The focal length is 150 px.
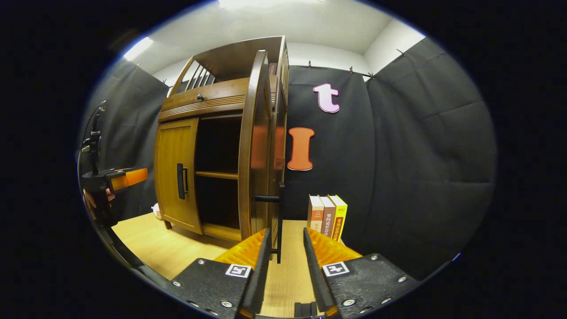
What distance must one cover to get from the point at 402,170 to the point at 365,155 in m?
0.308

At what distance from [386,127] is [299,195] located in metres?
0.854

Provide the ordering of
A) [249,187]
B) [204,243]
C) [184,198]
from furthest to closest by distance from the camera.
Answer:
1. [204,243]
2. [184,198]
3. [249,187]

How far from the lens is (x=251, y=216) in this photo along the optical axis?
0.139m

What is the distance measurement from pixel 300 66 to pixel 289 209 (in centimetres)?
135.2

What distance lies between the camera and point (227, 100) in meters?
0.434

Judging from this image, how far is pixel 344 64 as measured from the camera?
3.183ft

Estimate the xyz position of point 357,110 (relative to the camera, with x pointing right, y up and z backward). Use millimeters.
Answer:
(556, 447, -912)

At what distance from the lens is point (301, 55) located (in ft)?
3.295

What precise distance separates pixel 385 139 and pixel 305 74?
862 mm

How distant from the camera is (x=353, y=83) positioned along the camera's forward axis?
0.918 metres

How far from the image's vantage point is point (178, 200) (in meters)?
0.468

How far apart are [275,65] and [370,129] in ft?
2.677

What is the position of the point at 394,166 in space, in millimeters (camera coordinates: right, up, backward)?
(736, -27, -735)

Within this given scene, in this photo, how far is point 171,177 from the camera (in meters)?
0.468

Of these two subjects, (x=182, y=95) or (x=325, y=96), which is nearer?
(x=182, y=95)

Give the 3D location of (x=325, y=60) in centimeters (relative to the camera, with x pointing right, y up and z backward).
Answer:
(40.0, 111.9, -98.4)

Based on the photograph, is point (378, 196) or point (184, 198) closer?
point (184, 198)

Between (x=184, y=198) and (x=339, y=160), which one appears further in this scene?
(x=339, y=160)

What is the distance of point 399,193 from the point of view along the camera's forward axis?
66.7 centimetres

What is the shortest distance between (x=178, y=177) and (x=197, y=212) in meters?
0.174

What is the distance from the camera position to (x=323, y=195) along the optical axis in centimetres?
95.3

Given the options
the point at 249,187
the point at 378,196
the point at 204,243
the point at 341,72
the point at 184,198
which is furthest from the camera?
the point at 341,72
